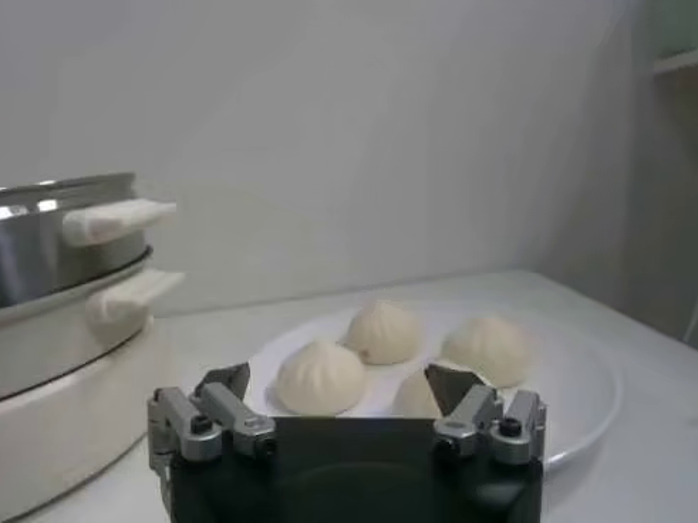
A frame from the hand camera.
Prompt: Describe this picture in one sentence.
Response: A two-fingered gripper is in front of a white plate of pale, pleated buns on a white surface, with a stacked steamer pot at the left.

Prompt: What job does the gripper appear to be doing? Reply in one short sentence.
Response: It seems to be moving buns between the plate and the steamer.

Prompt: Would you say pixel (593, 282) sits under 1 m away from the camera?
Response: yes

Prompt: Does the baozi at (320, 377) or pixel (330, 297) sit farther from the camera?
Response: pixel (330, 297)

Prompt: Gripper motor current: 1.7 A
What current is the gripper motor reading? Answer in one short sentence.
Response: The gripper motor current is 1.7 A.

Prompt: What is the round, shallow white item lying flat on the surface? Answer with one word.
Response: Plate

